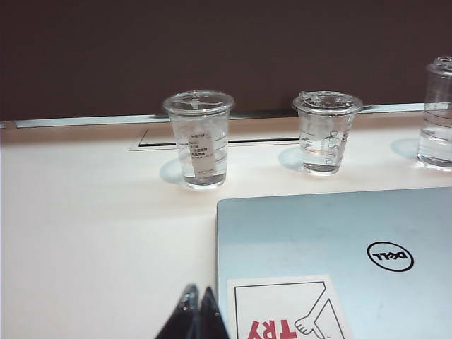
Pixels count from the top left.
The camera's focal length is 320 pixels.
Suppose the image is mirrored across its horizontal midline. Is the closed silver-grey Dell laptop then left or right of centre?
Right
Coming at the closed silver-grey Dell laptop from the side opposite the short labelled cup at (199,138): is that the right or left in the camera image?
Right
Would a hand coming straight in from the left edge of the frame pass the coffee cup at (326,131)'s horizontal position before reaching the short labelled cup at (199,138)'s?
No
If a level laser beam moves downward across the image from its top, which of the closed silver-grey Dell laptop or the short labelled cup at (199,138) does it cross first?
The short labelled cup
